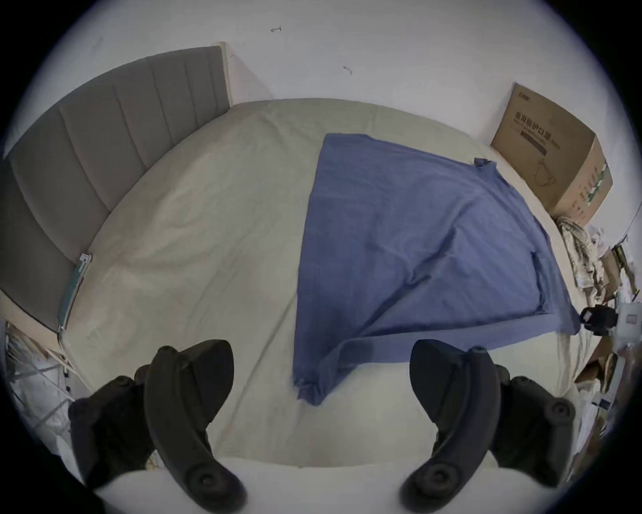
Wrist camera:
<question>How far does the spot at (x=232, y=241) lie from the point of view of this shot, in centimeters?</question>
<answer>22.3 cm</answer>
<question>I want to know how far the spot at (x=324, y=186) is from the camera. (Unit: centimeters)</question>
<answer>28.2 cm</answer>
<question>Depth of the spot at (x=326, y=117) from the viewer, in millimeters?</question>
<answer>499 mm</answer>
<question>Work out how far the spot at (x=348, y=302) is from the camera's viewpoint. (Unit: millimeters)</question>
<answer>187 mm</answer>
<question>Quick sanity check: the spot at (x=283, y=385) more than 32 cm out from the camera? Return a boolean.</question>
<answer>false</answer>
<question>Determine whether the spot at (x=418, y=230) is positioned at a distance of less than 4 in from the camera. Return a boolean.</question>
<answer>false</answer>
